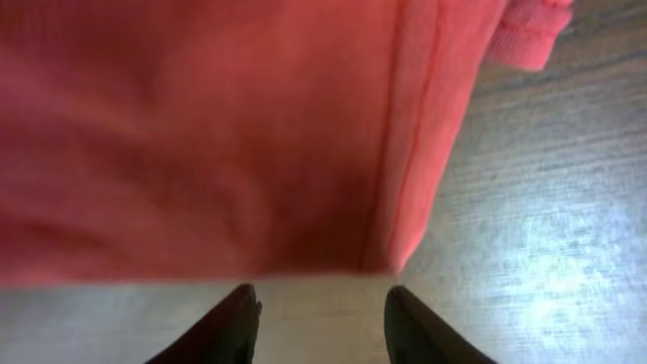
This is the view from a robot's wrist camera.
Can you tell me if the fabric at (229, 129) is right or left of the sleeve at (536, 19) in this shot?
Left
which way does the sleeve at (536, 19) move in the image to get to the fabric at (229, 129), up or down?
Down
